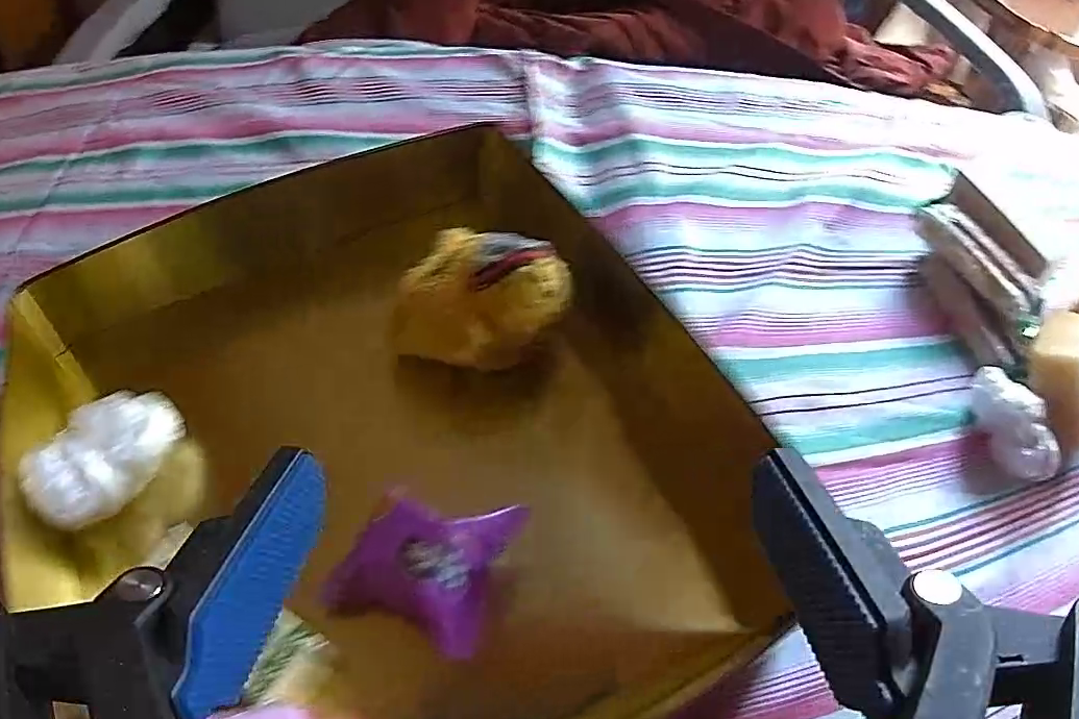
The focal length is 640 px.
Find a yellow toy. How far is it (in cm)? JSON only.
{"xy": [476, 299], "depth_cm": 25.5}
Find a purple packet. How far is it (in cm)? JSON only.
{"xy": [425, 559], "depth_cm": 18.3}
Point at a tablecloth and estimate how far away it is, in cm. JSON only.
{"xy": [759, 195], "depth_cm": 38.6}
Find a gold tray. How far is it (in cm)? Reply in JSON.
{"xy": [655, 319], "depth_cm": 25.3}
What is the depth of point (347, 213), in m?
0.317
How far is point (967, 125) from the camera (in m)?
0.502
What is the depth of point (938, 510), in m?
0.239
